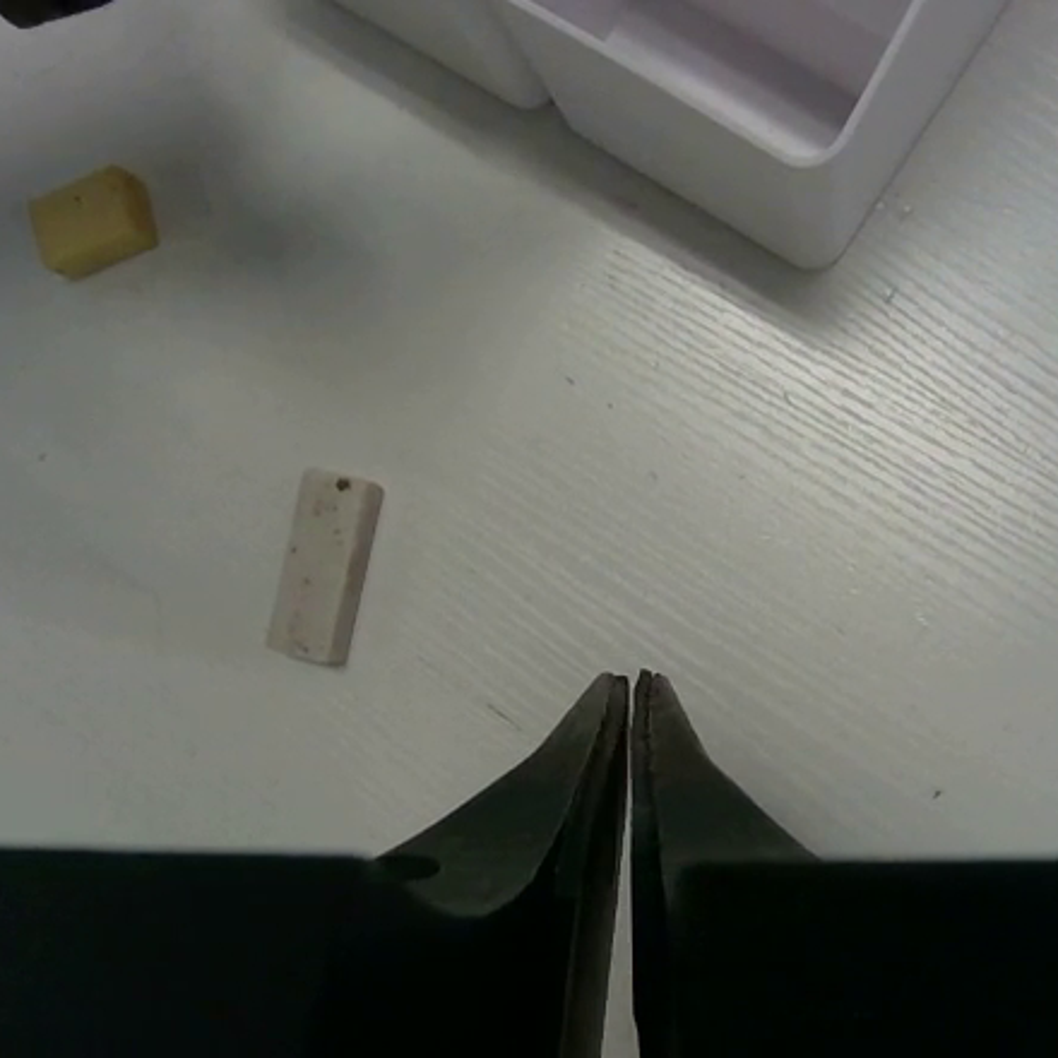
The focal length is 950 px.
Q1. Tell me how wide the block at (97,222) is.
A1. About 35 mm

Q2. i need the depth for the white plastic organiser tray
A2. About 257 mm

